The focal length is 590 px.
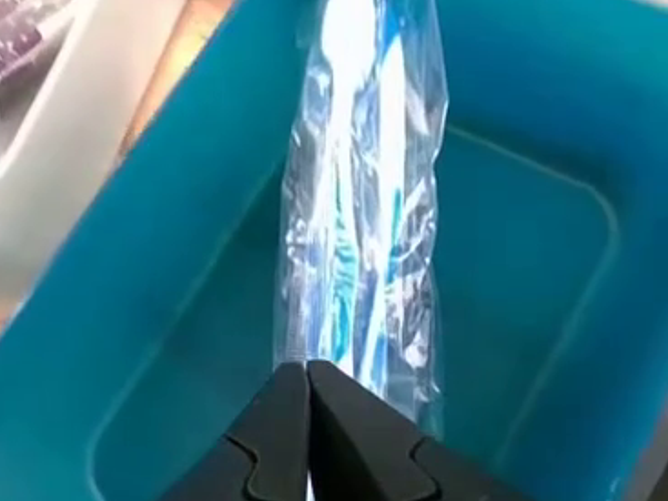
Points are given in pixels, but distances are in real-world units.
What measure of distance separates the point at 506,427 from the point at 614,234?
0.227ft

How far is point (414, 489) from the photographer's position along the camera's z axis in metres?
0.062

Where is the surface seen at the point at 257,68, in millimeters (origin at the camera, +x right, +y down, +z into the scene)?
(-22, -51, 168)

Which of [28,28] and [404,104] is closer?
[404,104]

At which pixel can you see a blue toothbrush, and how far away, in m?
(392, 144), 0.150 m

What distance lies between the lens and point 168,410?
0.597 ft

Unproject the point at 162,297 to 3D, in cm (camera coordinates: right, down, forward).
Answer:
(-5.5, 1.5, 18.3)

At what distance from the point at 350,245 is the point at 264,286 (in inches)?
2.41

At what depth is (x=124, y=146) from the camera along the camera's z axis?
0.216 m

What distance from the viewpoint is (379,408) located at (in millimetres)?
83

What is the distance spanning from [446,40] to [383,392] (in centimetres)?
10.9

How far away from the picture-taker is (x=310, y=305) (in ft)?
0.447

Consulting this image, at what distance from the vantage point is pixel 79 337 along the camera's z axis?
5.94 inches

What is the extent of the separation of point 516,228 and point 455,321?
0.119 feet

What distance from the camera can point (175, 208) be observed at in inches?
6.48

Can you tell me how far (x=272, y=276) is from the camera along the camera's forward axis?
0.641 feet

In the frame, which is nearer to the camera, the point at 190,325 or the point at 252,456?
the point at 252,456

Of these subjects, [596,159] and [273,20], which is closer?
[273,20]

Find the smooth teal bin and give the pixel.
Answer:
[537, 281]
